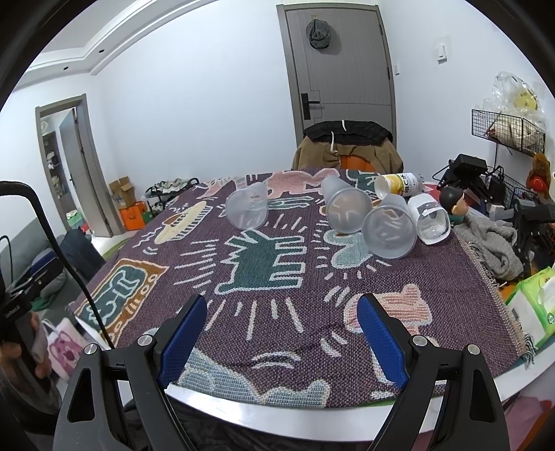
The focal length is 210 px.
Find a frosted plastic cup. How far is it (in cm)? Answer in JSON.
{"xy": [347, 204], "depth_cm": 36.1}
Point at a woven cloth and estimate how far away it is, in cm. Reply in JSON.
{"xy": [282, 339], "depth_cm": 22.6}
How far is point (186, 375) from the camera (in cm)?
19.0
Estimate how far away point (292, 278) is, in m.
0.308
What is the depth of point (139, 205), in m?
2.214
